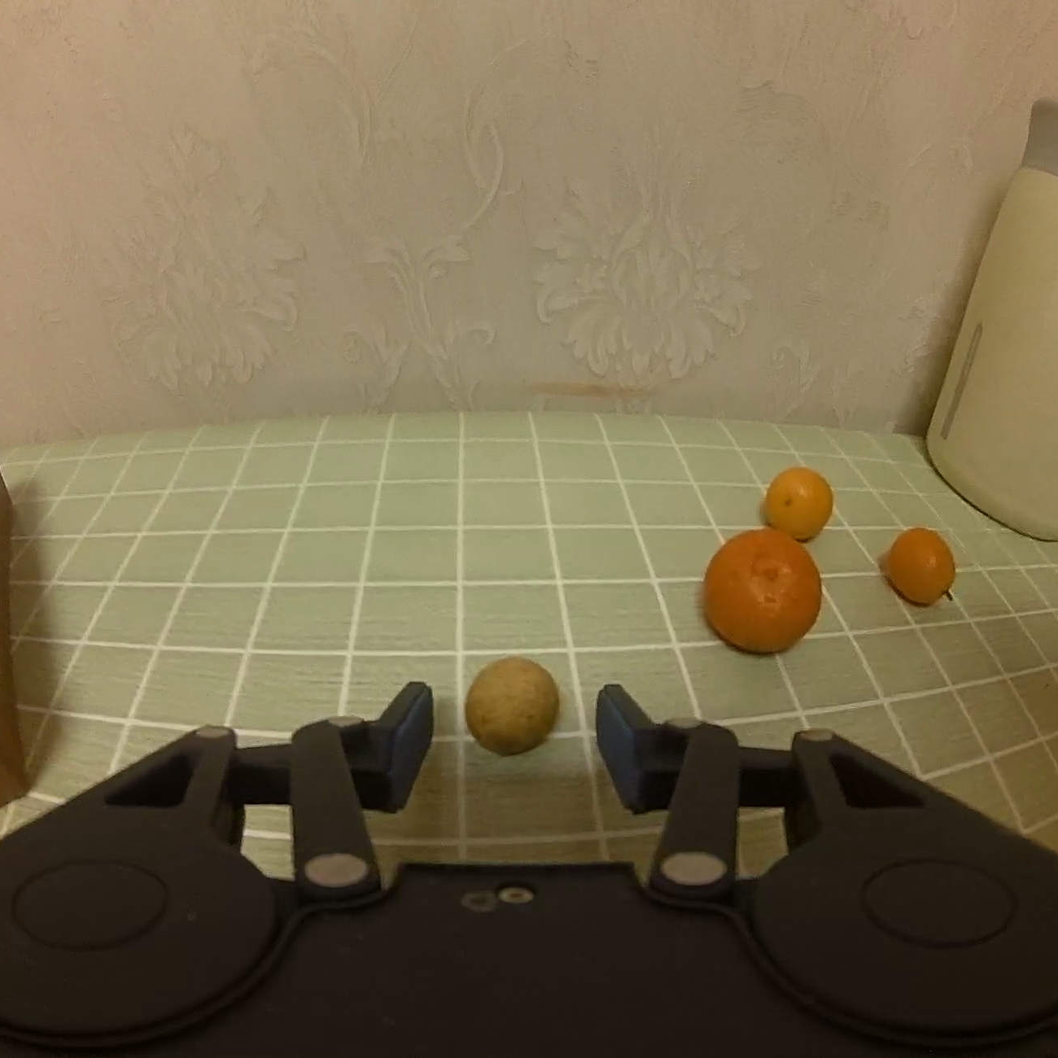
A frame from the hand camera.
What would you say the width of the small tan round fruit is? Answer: roughly 26 millimeters
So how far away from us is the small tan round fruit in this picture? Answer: roughly 161 millimeters
